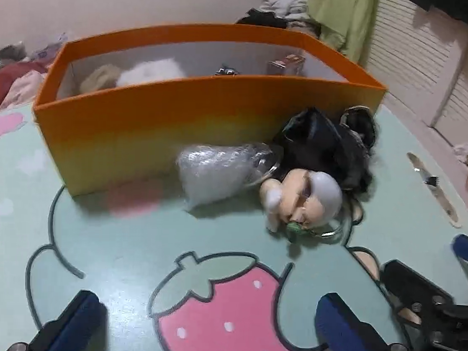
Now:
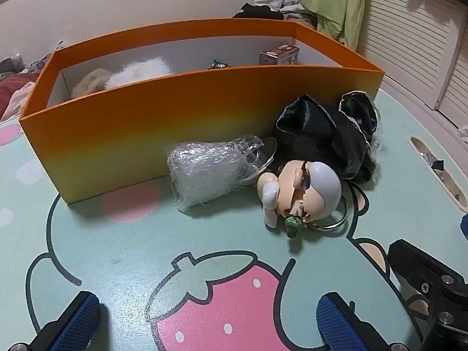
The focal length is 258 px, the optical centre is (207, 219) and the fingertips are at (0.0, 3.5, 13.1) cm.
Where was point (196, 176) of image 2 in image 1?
[204, 178]
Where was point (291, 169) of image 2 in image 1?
[295, 177]
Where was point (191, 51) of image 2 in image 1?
[200, 54]
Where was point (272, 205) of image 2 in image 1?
[275, 211]
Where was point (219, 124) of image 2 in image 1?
[227, 129]
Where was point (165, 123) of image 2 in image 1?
[174, 122]
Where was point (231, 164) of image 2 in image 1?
[238, 168]
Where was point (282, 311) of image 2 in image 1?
[280, 312]
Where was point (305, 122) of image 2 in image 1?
[312, 133]
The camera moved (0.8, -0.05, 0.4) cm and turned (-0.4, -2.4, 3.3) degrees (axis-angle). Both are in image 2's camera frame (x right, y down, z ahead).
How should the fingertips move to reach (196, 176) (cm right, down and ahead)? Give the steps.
Match in image 1: (204, 178)
Lens distortion: small
With the camera's turn undone = (204, 178) rotated by (0.4, 2.4, -3.3) degrees = (212, 176)
Disparity in x = 212 - 196 = 16 px
Pixels from centre = 212 - 207 = 5 px
Depth = (focal length * move right - pixels from centre * move ahead) / disparity = (258 * 0.8 - 5 * 0.4) / 16 = (206.4 - 2) / 16 = 204.4 / 16 = 12.8 cm
Right of the camera = (x - centre x) * depth / focal length = (196 - 207) * 12.8 / 258 = -0.5 cm
Down from the camera = (y - centre y) * depth / focal length = (176 - 219) * 12.8 / 258 = -2.1 cm
From the fingertips = (right, down, depth) - fingertips = (-0.5, -2.1, 12.8) - (0.0, 3.5, 13.1) = (-0.5, -5.6, -0.3) cm
Between the fingers? no
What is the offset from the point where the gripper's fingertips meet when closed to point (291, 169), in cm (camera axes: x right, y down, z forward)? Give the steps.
Match in image 1: (295, 177)
Lens distortion: small
With the camera's turn undone = (295, 177) rotated by (0.4, 2.4, -3.3) degrees = (305, 169)
Disparity in x = 305 - 291 = 14 px
Pixels from centre = 305 - 207 = 98 px
Depth = (focal length * move right - pixels from centre * move ahead) / disparity = (258 * 0.8 - 98 * 0.4) / 14 = (206.4 - 39.2) / 14 = 167.2 / 14 = 11.9 cm
Right of the camera ~ 4.1 cm
Down from the camera ~ -2.4 cm
From the fingertips = (right, down, depth) - fingertips = (4.1, -2.4, 11.9) - (0.0, 3.5, 13.1) = (4.1, -5.9, -1.2) cm
Between the fingers? no
